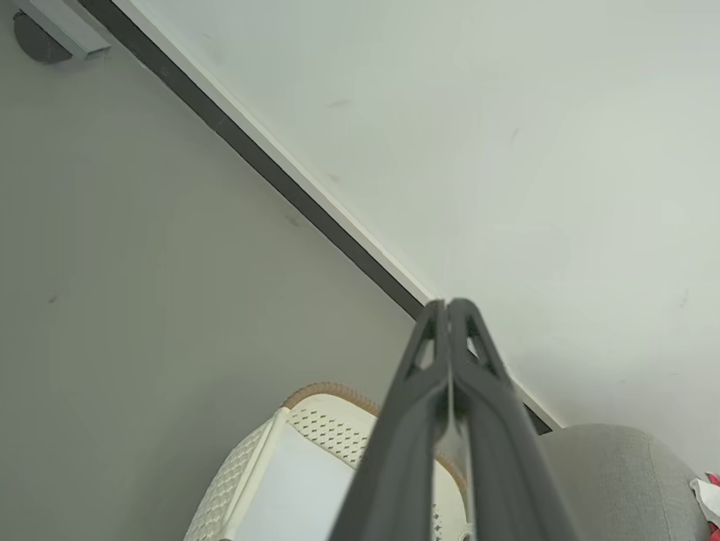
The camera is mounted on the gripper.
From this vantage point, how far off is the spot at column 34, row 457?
0.415 meters

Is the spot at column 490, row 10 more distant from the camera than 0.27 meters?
yes

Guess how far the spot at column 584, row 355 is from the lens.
0.790 meters

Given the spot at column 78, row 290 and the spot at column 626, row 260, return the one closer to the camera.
the spot at column 78, row 290

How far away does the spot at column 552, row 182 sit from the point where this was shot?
0.622 meters

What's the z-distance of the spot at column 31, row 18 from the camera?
0.566 meters

